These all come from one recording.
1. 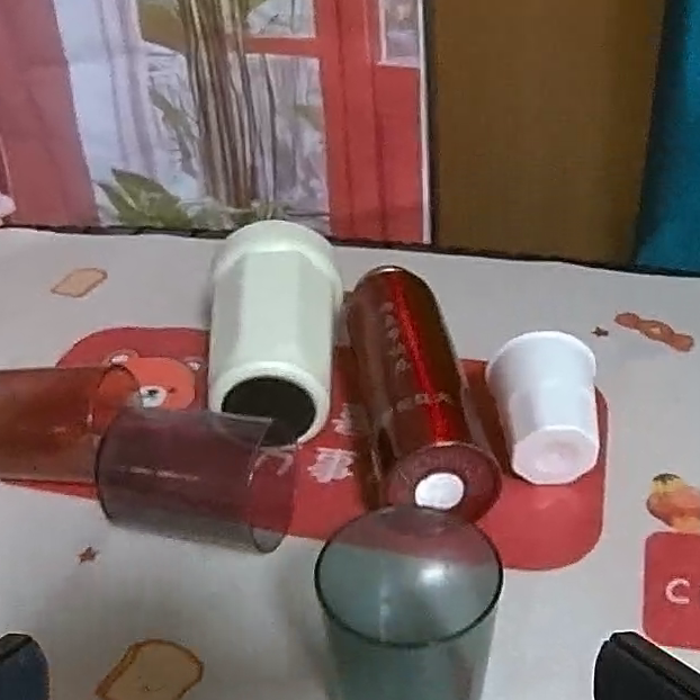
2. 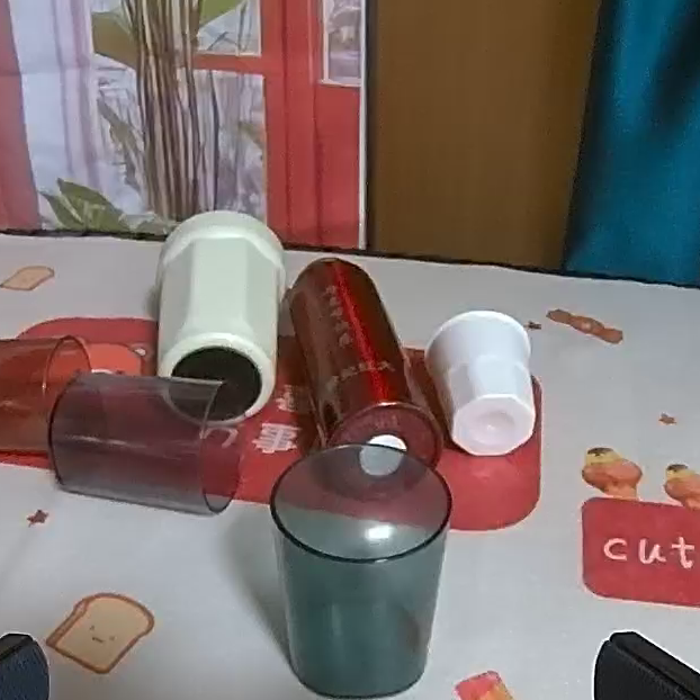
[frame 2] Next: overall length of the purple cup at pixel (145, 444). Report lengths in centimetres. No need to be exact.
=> 11cm
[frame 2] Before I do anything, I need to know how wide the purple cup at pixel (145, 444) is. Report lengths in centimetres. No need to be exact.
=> 7cm
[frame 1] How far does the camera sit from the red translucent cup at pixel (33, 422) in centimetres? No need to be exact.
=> 46cm
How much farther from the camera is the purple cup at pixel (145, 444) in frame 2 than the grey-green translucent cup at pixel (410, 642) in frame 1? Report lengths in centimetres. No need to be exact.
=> 13cm
